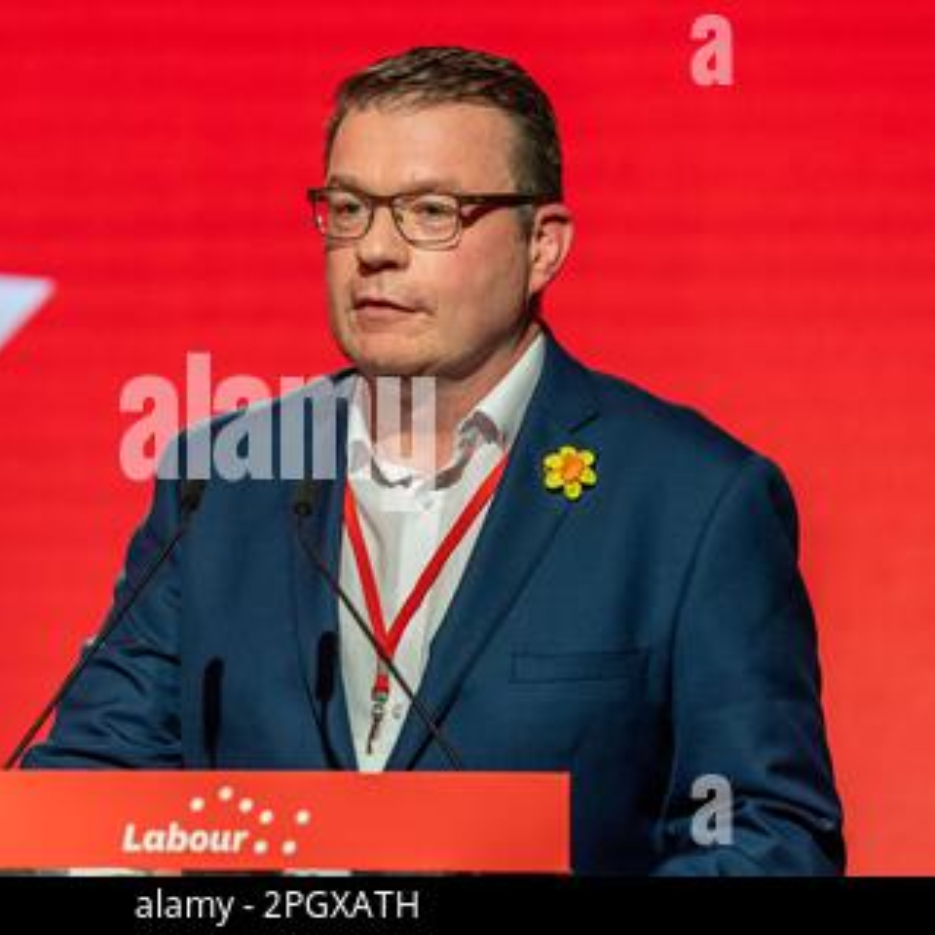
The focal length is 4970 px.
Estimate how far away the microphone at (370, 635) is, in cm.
430.5
